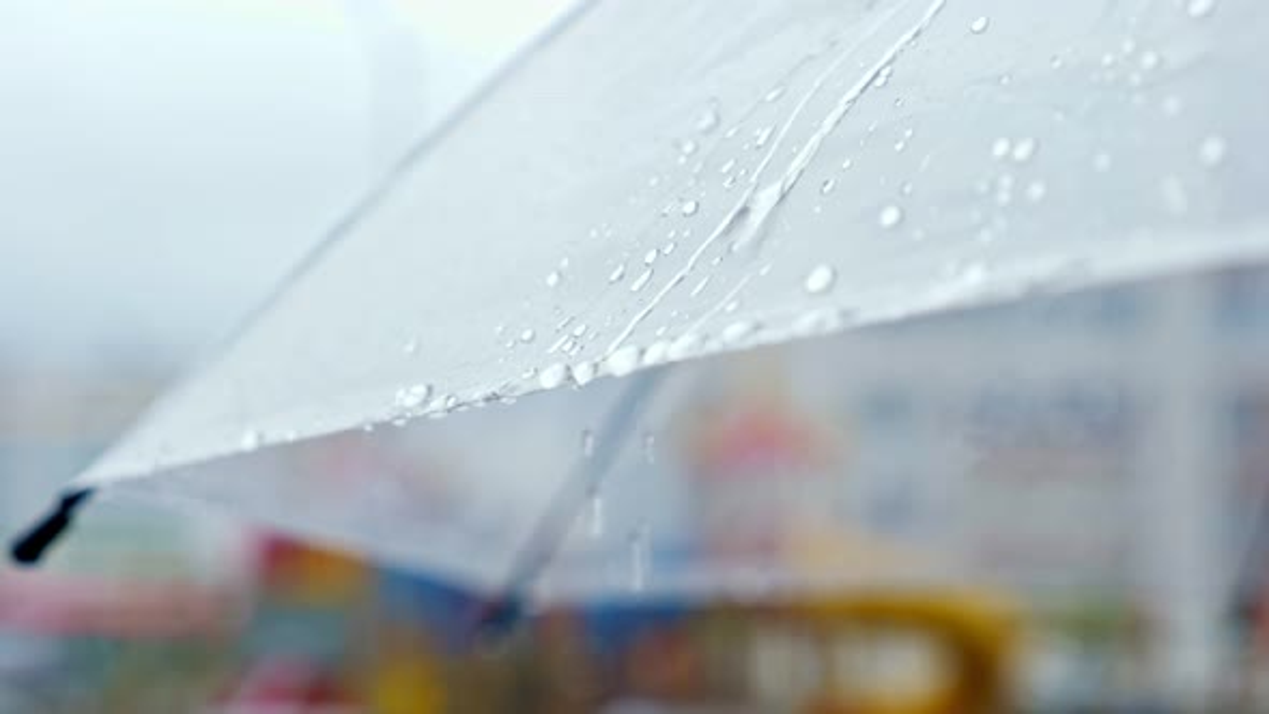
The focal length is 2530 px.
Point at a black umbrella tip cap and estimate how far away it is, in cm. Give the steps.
Pixel: (48, 527)
Edges: (16, 562), (87, 489)
Apparent size = sqrt((87 - 16)^2 + (562 - 489)^2) = 102 px
Actual size ≈ 2.1 cm
Distance from the camera = focal length * actual size / apparent size = 2530 * 2.1 / 102 = 52.1 cm
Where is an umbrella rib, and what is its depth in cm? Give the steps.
Pixel: (575, 491)
Edges: (497, 611), (654, 370)
Apparent size = sqrt((654 - 497)^2 + (611 - 370)^2) = 288 px
Actual size ≈ 8.0 cm
Distance from the camera = focal length * actual size / apparent size = 2530 * 8.0 / 288 = 70.3 cm
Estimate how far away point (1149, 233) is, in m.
0.355
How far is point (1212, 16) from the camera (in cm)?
38.8
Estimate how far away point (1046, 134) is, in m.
0.390
